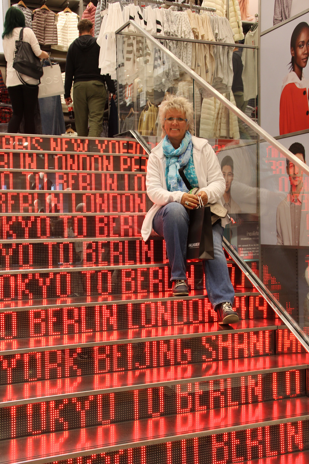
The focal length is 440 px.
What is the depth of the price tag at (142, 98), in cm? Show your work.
Edge pixels: (142, 90), (142, 106)
Real size: about 16.6 cm
Size in the image = 106 - 90 = 16 px
Depth = focal length * real size / size in the image = 440 * 16.6 / 16 = 456.5 cm
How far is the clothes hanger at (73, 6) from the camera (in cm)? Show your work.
Edge pixels: (79, 0), (79, 18)
Real size: about 30.9 cm
Size in the image = 18 - 0 = 18 px
Depth = focal length * real size / size in the image = 440 * 30.9 / 18 = 755.3 cm
